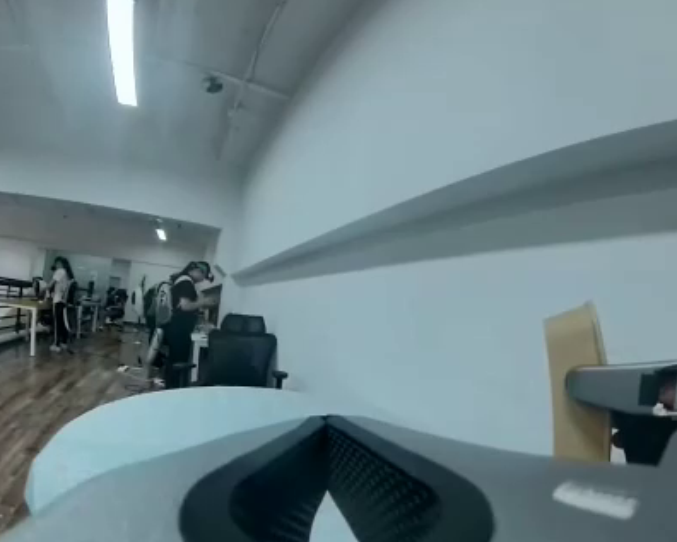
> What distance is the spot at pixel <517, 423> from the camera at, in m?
0.544m.
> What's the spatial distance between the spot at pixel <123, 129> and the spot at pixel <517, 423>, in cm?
434.5cm.
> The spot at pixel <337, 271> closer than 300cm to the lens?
Yes.
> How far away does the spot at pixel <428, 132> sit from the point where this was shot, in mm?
769mm.
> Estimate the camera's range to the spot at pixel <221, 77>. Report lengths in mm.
1966mm.
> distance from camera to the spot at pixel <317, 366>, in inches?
53.7in.
